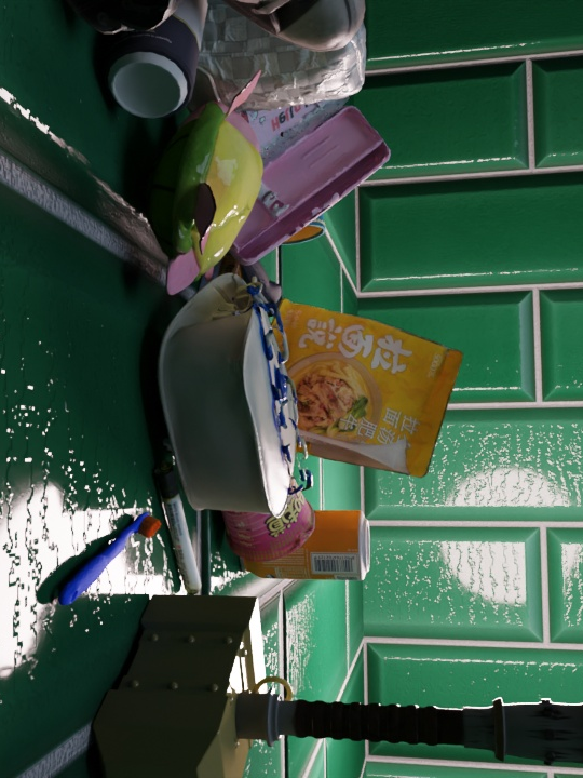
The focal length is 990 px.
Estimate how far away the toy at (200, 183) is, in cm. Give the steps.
Edge pixels: (261, 74), (170, 257)
Real size across the line of sight ≈ 16.5 cm
Apparent size = √((261 - 170)² + (257 - 74)²) = 204 px
Distance = focal length × real size / apparent size = 990 × 16.5 / 204 = 80.1 cm
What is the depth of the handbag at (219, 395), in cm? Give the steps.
Edge pixels: (224, 273), (270, 515)
Real size across the line of sight ≈ 21.2 cm
Apparent size = √((270 - 224)² + (515 - 273)²) = 246 px
Distance = focal length × real size / apparent size = 990 × 21.2 / 246 = 85.3 cm
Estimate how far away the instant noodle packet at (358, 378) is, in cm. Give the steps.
Edge pixels: (280, 316), (461, 357)
Real size across the line of sight ≈ 21.3 cm
Apparent size = √((461 - 280)² + (357 - 316)²) = 186 px
Distance = focal length × real size / apparent size = 990 × 21.3 / 186 = 113.4 cm
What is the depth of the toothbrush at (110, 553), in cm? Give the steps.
Edge pixels: (59, 604), (156, 518)
Real size across the line of sight ≈ 8.7 cm
Apparent size = √((156 - 59)² + (604 - 518)²) = 130 px
Distance = focal length × real size / apparent size = 990 × 8.7 / 130 = 66.3 cm
